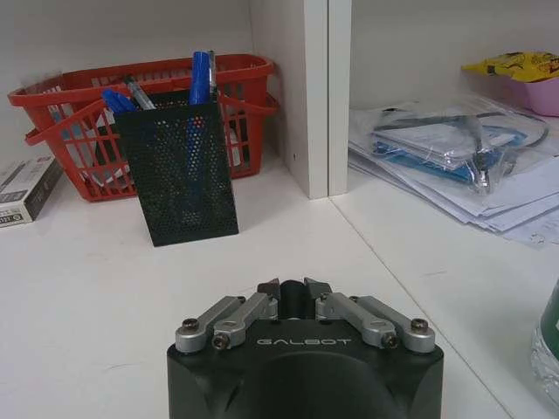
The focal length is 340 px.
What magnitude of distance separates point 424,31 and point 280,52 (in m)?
0.316

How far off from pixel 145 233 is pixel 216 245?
72 millimetres

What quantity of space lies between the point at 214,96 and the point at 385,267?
17.8cm

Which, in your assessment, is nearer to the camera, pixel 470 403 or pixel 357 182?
pixel 470 403

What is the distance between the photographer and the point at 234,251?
27.2 centimetres

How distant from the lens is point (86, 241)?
0.982 feet

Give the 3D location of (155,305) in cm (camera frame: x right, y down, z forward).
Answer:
(-8.0, 6.2, 22.7)

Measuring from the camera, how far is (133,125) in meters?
0.231

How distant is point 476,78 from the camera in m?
0.574

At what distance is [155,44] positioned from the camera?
0.446 meters

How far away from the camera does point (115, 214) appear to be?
0.338 m

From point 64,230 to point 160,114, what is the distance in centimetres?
17.2

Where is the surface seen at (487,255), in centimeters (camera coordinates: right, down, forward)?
(15.3, 3.1, 24.4)

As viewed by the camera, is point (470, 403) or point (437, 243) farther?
point (437, 243)

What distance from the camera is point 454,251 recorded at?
25.0 cm

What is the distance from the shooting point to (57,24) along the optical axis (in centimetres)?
41.1

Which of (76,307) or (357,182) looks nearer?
(76,307)
